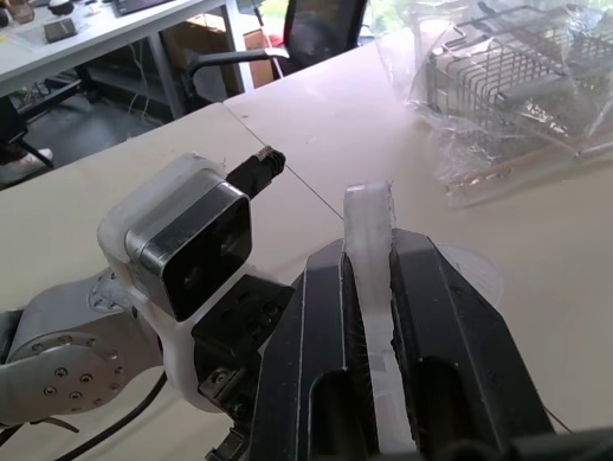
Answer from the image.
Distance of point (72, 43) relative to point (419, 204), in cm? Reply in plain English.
The vector from point (419, 204) to point (72, 43) has a length of 119.0 cm.
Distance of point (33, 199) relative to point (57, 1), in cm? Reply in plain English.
The vector from point (57, 1) to point (33, 199) has a length of 122.4 cm.
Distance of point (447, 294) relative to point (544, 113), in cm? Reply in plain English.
The vector from point (544, 113) to point (447, 294) has a length of 40.1 cm.
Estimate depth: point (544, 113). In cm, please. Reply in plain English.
In this image, the depth of point (544, 113) is roughly 40.3 cm.
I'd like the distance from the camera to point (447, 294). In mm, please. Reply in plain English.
The distance between the lens and point (447, 294) is 70 mm.
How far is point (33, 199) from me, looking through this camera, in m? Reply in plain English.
In camera coordinates, point (33, 199) has a depth of 0.567 m.
